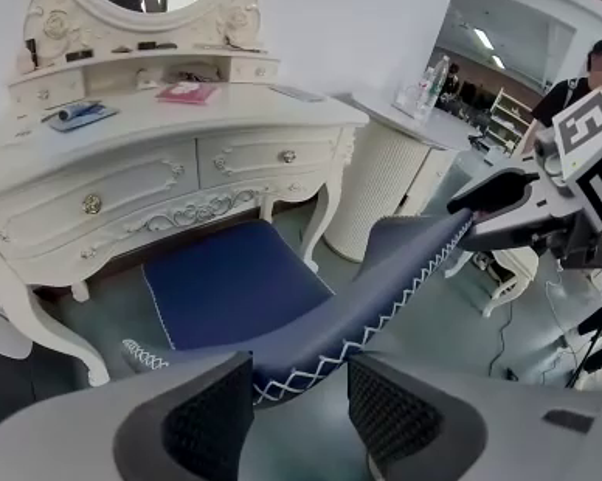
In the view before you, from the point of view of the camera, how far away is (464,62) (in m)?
4.346

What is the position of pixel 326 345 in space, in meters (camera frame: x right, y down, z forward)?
(0.012, 0.050, 0.106)

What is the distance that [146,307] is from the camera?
2.779 ft

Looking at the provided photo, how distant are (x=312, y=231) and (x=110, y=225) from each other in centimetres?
71.1

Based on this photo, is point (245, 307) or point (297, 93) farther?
point (297, 93)

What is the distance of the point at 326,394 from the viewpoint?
77.6 cm

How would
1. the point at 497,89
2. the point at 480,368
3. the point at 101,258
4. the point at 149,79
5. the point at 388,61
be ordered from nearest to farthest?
the point at 101,258, the point at 149,79, the point at 480,368, the point at 388,61, the point at 497,89

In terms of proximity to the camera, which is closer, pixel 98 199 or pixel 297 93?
pixel 98 199

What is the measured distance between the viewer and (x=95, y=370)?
558mm

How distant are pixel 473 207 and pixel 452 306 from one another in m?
1.237

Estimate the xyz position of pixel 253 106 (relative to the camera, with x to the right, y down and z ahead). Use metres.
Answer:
(-0.102, -0.293, 0.465)

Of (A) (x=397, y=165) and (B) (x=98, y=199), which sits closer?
(B) (x=98, y=199)

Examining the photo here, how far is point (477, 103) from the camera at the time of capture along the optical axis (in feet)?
16.215

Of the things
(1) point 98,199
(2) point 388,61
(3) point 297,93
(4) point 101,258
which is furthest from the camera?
(2) point 388,61

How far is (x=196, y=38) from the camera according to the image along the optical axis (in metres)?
0.519

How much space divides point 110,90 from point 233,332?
2.153 ft

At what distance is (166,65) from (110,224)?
49.1cm

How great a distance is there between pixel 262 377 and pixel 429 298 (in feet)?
4.402

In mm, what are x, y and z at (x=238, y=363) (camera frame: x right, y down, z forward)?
(-28, 54, 94)

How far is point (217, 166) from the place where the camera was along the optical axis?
1.487 feet

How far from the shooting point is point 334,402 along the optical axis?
2.496 ft

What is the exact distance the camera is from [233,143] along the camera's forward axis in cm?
43.9

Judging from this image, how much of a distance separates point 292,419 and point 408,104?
1397mm
